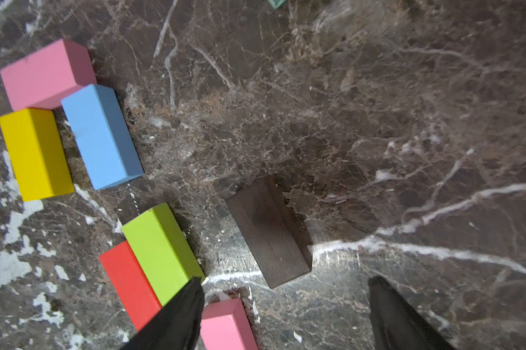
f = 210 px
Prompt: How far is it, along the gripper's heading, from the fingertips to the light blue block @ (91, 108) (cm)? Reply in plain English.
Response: 7.5 cm from the fingertips.

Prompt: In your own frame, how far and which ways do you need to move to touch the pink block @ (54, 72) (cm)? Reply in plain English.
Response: Roughly 15.4 cm left, 8.0 cm up and 8.7 cm forward.

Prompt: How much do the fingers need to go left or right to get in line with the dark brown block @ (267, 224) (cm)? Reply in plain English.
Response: Looks like 1.2 cm left.

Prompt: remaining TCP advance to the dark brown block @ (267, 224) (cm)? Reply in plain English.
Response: Estimated 3.7 cm.

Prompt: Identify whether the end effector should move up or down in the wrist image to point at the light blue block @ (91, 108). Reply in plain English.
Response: The gripper should go up.

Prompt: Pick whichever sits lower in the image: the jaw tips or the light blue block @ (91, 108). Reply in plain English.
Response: The jaw tips are lower in the image.

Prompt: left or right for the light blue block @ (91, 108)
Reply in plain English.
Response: The answer is left.

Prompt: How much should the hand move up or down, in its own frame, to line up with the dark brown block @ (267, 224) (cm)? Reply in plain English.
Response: It's 0.4 cm up.

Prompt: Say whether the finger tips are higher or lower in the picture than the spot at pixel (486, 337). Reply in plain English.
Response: The finger tips are higher in the picture.

